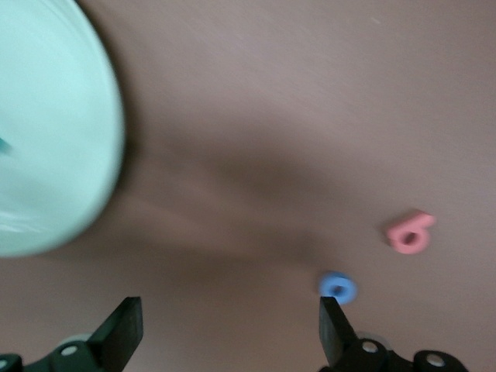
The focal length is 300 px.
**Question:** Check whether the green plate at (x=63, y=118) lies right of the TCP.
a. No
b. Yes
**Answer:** a.

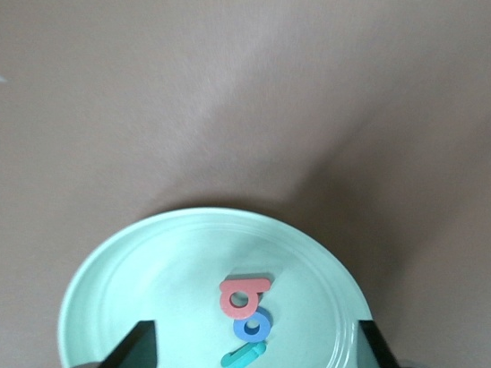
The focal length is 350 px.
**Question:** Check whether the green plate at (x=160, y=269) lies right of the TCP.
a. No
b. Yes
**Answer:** a.

